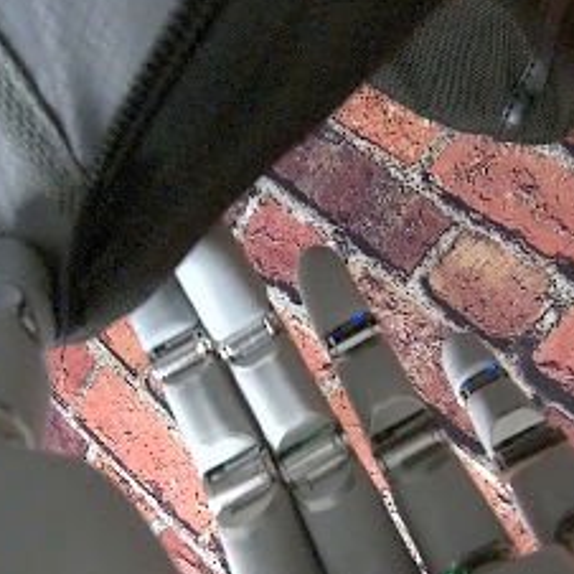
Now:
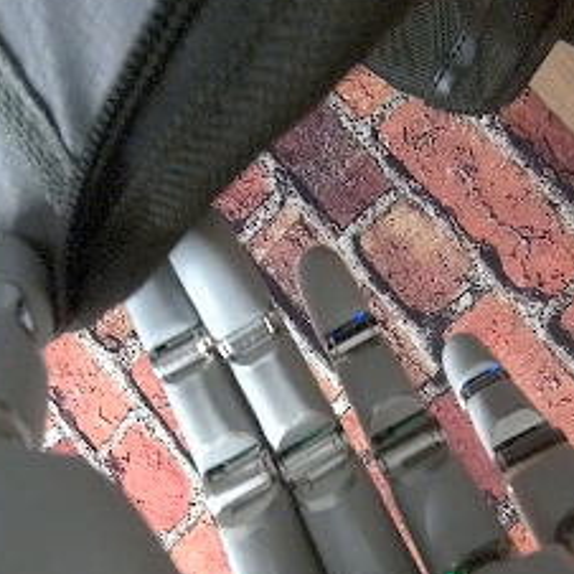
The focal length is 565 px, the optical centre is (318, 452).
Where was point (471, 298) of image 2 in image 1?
[555, 314]
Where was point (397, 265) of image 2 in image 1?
[471, 297]
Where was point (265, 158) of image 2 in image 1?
[322, 224]
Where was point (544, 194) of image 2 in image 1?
out of view
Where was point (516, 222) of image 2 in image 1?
out of view
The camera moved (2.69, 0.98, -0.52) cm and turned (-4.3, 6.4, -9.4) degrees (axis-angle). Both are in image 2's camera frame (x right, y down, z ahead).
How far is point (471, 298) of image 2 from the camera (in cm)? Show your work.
Same point in image 1: (555, 314)
Lens distortion: small, but non-square pixels can throw off triangulation
Depth by eye ≈ 43.1 cm
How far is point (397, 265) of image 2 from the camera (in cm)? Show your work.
Same point in image 1: (471, 297)
Lens distortion: small, but non-square pixels can throw off triangulation
Depth by eye ≈ 44.3 cm
